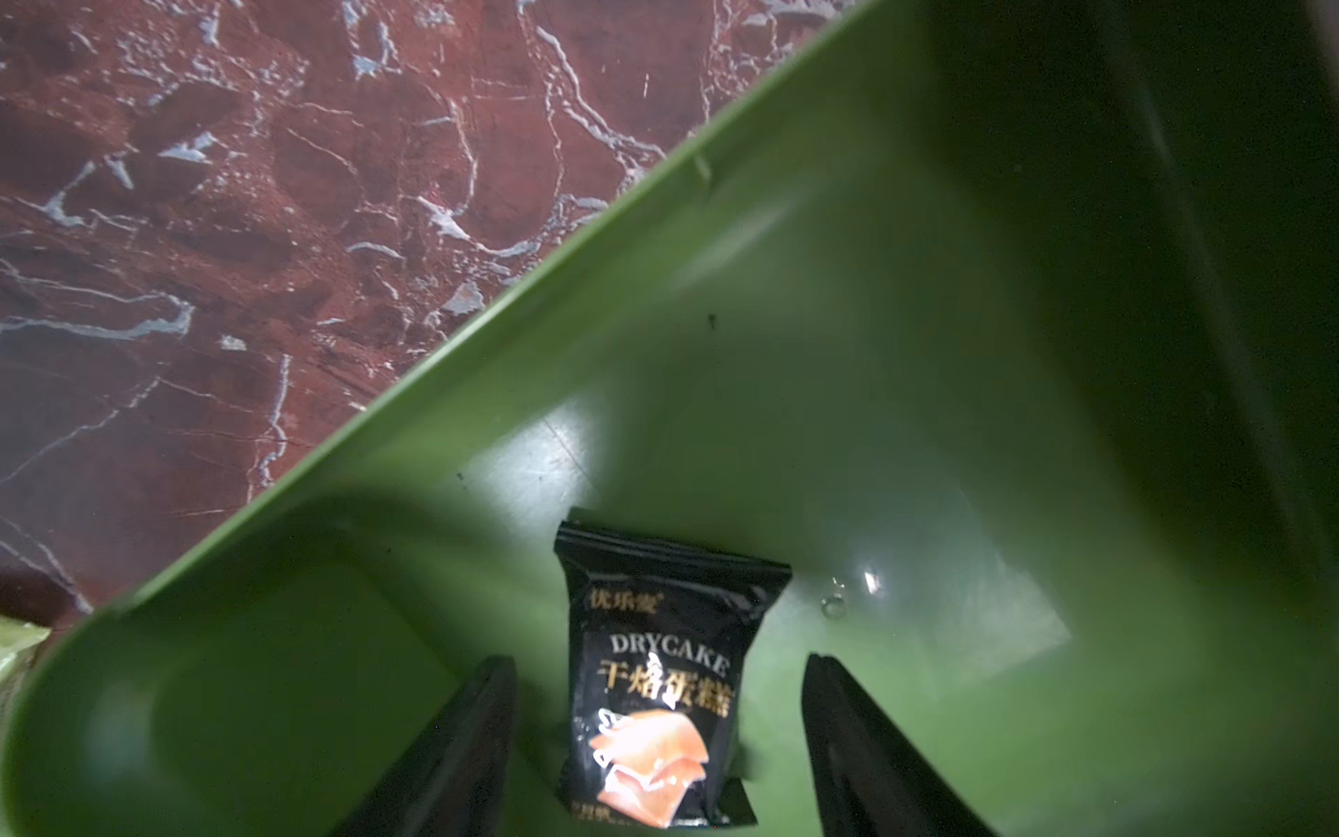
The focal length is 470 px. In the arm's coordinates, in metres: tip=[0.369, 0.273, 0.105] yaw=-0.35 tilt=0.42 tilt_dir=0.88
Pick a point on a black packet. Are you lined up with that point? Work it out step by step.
Black packet: at (671, 602)
Going straight down, the gripper lands at: (652, 643)
Error right in the picture: about 0.005 m
Error up in the picture: about 0.008 m
Picture right, in the arm's axes = (cos(yaw), sin(yaw)) = (cos(-0.35), sin(-0.35)) = (0.939, -0.343)
Picture up, in the arm's axes = (-sin(yaw), cos(yaw)) = (0.343, 0.939)
Move = error right * picture right + error up * picture up = 0.005 * (0.939, -0.343) + 0.008 * (0.343, 0.939) = (0.007, 0.006) m
New position = tip + move = (0.369, 0.273) + (0.007, 0.006) = (0.376, 0.279) m
Distance to move = sqrt(0.007^2 + 0.006^2) = 0.009 m
Lined up (within 0.02 m)? 0.009 < 0.02, so yes
